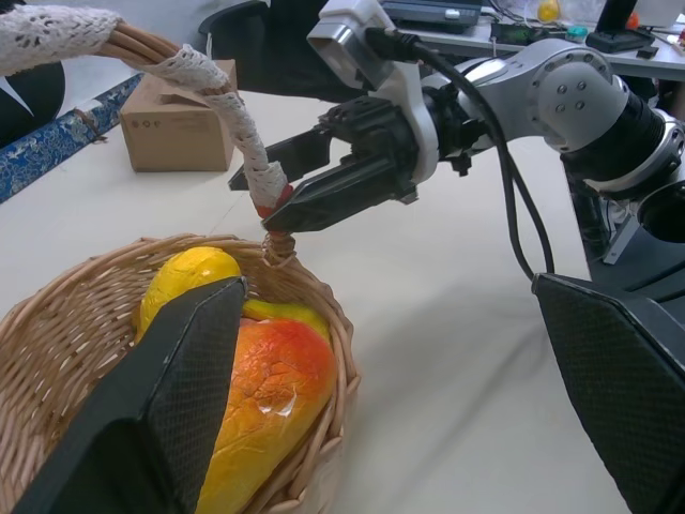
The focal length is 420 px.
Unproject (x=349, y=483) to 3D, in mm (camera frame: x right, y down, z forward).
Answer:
(5, 143, 264)

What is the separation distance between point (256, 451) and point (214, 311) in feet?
0.401

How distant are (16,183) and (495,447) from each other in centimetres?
60.0

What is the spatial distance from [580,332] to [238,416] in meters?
0.145

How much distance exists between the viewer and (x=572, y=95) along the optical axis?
0.252 metres

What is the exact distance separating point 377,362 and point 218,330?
26.5cm

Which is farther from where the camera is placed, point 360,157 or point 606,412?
point 360,157

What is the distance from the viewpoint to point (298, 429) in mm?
192

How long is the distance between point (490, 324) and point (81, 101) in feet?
2.137

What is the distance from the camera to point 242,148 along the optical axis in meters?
0.187

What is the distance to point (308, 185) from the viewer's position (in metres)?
0.214

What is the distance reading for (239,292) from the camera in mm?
98

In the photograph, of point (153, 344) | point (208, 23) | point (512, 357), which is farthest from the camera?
point (208, 23)

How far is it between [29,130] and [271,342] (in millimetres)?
553

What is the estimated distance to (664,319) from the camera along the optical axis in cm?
7.0

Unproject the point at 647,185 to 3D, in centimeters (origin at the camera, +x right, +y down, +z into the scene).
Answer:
(20.9, -5.0, 28.5)

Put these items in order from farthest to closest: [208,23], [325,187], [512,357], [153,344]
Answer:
[208,23]
[512,357]
[325,187]
[153,344]

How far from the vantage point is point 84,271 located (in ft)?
0.824

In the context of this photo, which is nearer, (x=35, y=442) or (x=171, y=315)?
(x=171, y=315)

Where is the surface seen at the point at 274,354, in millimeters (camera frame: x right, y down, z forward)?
(-32, 47, 203)

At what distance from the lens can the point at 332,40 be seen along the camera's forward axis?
20.4 cm

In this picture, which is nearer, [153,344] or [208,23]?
[153,344]

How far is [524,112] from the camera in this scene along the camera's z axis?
26.4 cm
